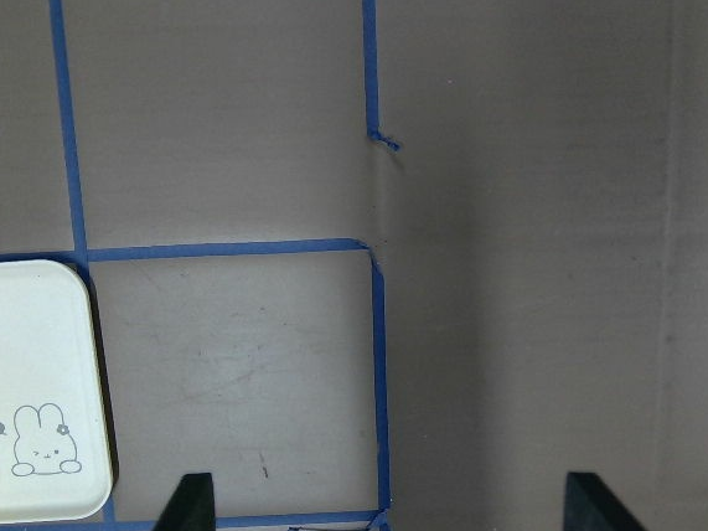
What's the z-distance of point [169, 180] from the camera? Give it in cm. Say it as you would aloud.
Forty-six centimetres
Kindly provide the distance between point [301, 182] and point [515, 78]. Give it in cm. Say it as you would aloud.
Nineteen centimetres
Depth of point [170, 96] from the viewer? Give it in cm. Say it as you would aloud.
Forty-five centimetres
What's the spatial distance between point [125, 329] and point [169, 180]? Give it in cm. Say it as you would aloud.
Thirteen centimetres
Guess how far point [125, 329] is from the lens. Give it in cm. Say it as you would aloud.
Forty-seven centimetres
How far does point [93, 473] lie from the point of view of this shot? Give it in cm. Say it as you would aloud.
Forty-nine centimetres
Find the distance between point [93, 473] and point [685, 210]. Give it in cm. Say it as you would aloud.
Fifty-four centimetres
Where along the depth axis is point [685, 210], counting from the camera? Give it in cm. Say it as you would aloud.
Forty-seven centimetres
